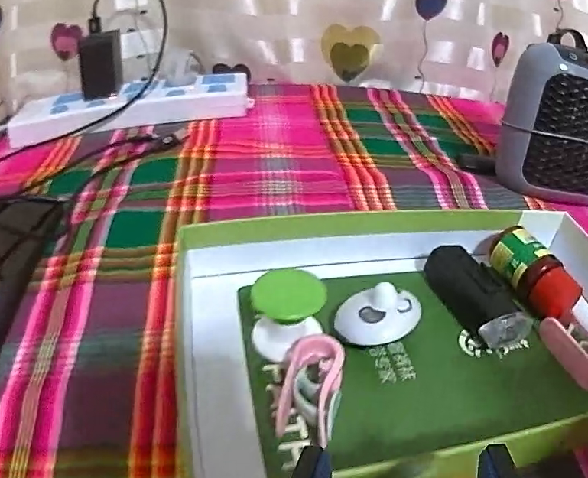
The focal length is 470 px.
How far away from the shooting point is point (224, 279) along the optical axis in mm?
255

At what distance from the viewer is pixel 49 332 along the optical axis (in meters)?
0.23

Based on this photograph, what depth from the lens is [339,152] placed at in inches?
15.55

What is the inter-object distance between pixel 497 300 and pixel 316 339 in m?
0.09

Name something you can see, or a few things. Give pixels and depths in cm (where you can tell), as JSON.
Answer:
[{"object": "shallow green box", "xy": [477, 446]}, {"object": "black torch", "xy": [474, 291], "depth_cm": 22.3}, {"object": "green-topped knob", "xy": [284, 300], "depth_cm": 20.0}, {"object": "red-capped bottle", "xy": [534, 270], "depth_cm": 23.1}, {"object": "white disc", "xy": [378, 313], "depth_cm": 21.1}, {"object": "grey fan heater", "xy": [570, 124], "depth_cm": 30.7}]

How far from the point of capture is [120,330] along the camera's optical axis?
0.741ft

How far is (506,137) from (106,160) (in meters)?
0.33

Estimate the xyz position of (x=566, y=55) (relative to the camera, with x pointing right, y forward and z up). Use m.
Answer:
(0.188, 0.290, 0.147)

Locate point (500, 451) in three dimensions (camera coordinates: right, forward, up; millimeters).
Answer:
(47, 93, -49)

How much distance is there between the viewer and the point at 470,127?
48.4 cm

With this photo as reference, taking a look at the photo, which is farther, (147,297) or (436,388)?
(147,297)

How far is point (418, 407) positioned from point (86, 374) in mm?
155

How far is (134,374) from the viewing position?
0.666 feet

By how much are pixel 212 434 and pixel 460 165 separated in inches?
12.41

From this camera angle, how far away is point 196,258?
0.817ft

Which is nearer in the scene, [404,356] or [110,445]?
[110,445]

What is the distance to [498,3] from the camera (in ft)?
1.61

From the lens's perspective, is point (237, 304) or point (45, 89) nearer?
point (237, 304)
